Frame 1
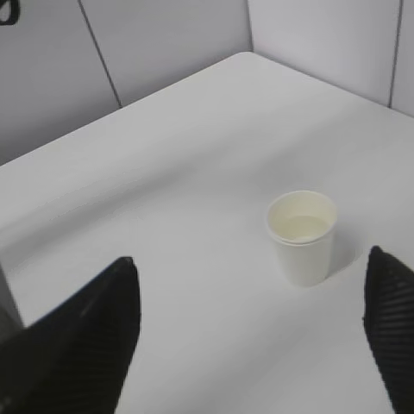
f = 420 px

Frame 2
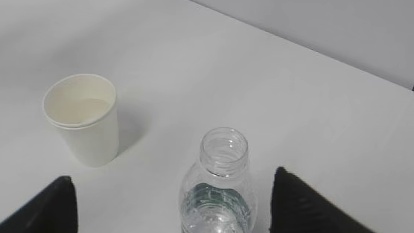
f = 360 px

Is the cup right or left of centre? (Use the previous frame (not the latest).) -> right
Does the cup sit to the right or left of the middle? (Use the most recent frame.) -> left
